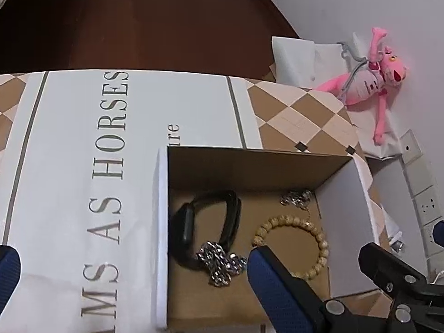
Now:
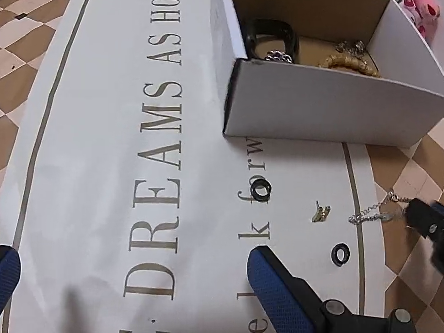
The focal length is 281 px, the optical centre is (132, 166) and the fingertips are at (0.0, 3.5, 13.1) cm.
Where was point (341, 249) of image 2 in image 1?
out of view
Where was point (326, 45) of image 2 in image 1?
[271, 197]
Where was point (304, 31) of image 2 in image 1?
[250, 186]
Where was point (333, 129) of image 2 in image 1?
[254, 313]
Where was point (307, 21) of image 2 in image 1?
[255, 180]
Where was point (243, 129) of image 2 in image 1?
[169, 318]
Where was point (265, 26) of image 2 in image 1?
[209, 194]
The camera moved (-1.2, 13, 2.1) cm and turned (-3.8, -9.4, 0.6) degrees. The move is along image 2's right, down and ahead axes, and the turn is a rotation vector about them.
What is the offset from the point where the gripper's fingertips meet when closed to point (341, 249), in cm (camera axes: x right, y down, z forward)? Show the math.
Same point in image 1: out of view, so can't triangulate
Depth ≈ 13.5 cm
Right of the camera ≈ 13.2 cm
Down from the camera ≈ 5.2 cm
Offset = (right, down, depth) − fingertips = (13.2, 5.2, 13.5) − (0.0, 3.5, 13.1) = (13.2, 1.7, 0.4) cm
Between the fingers? no
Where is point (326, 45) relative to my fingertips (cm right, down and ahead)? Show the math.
Same point in image 1: (271, 197)
Lens distortion: too large to triangulate
Depth ≈ 20.2 cm
Right of the camera ≈ 18.5 cm
Down from the camera ≈ -11.6 cm
Offset = (right, down, depth) − fingertips = (18.5, -11.6, 20.2) − (0.0, 3.5, 13.1) = (18.5, -15.1, 7.1) cm
Between the fingers? no
